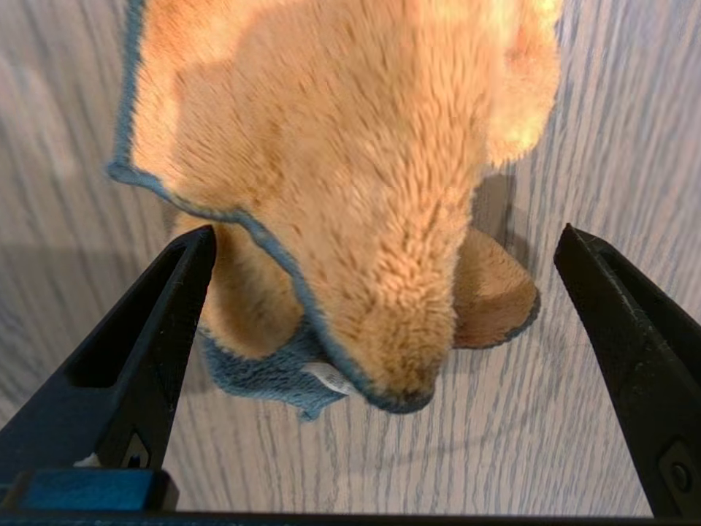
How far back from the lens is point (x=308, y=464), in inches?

It's roughly 8.5in from the lens.

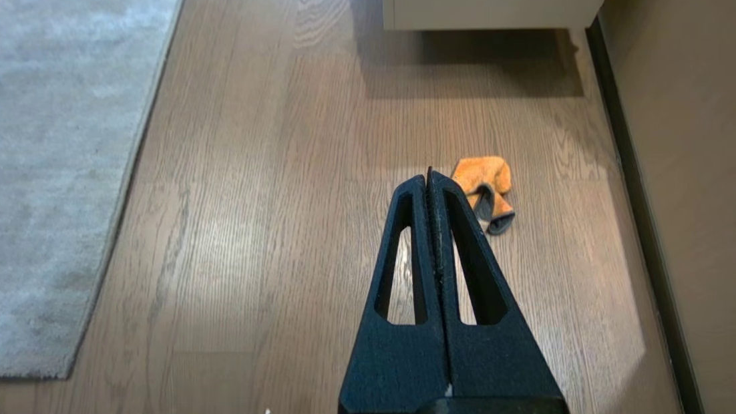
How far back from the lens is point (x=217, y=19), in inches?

It's roughly 38.7in from the lens.

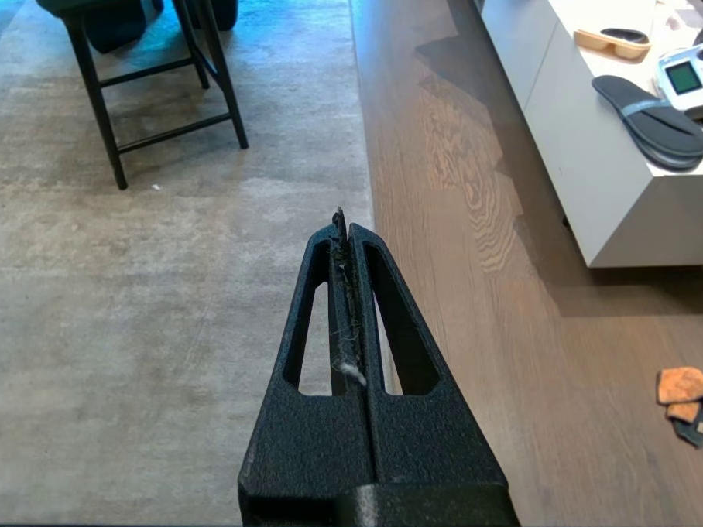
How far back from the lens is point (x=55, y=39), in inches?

It's roughly 78.1in from the lens.

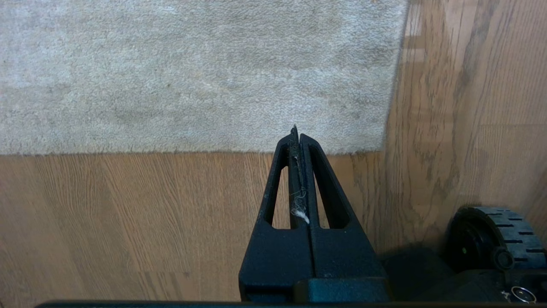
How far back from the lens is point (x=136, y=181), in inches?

It's roughly 20.3in from the lens.

